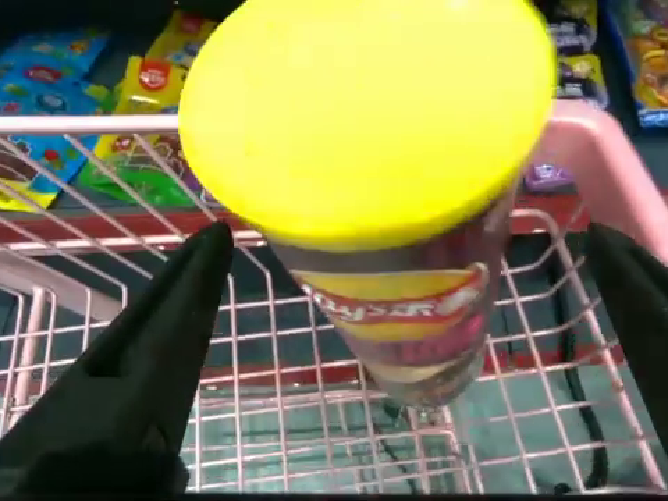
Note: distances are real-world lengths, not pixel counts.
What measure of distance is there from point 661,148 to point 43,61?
2.176ft

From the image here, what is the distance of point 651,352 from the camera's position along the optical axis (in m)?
0.093

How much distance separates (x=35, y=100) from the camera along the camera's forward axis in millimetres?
510

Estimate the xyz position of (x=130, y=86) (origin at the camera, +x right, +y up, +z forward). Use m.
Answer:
(-0.211, 0.170, 0.493)

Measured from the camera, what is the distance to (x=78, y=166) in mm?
461

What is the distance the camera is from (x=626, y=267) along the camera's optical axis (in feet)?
0.334

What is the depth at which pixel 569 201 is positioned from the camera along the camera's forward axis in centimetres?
40.8

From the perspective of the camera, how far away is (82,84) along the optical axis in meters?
0.523

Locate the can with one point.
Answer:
(379, 113)

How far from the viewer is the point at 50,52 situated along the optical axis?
540 mm

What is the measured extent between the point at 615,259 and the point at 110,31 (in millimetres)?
628

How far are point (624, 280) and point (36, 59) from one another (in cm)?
62.9

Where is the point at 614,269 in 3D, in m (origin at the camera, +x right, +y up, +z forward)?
(0.070, -0.005, 0.106)

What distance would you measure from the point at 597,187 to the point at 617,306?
0.318ft

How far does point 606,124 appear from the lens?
17.8 centimetres
